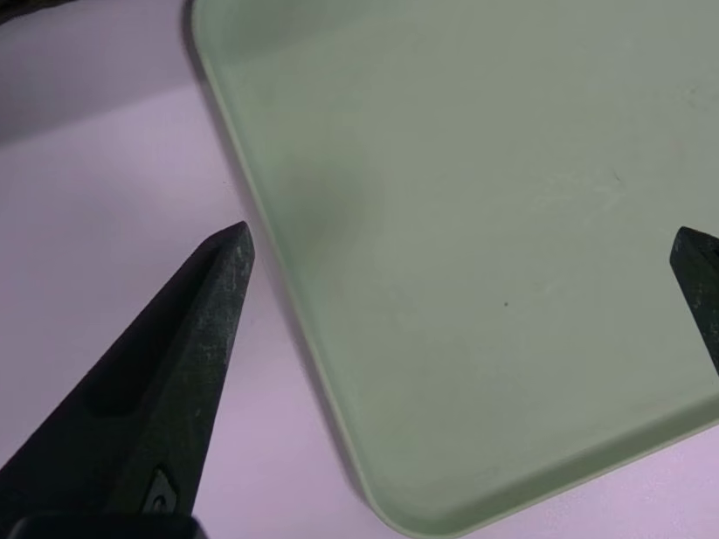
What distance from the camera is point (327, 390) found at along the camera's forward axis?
245mm

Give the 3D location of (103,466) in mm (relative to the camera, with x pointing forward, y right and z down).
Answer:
(71, -30, 24)

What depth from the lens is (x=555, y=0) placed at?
248 millimetres

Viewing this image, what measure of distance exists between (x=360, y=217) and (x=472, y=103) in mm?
72

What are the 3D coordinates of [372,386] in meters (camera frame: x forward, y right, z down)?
(0.252, 0.006, 0.052)

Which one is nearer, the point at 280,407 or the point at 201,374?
the point at 201,374

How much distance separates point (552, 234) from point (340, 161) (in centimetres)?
10.2

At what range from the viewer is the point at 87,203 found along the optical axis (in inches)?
9.87

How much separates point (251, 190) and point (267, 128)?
0.027 meters

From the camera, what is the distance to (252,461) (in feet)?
0.837

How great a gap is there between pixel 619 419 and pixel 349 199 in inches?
6.40

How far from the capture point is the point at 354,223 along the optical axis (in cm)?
25.0

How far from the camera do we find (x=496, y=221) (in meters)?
0.251

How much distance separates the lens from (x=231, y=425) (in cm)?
25.4

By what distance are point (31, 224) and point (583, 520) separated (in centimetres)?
27.9

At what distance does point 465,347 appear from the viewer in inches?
9.92

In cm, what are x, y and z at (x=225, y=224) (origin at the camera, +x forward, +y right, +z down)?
(25.2, -5.7, -2.0)

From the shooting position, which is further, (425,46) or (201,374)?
(425,46)

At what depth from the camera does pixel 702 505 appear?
0.258 metres

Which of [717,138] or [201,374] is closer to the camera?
[201,374]

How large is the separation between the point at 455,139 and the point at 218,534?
0.204 m
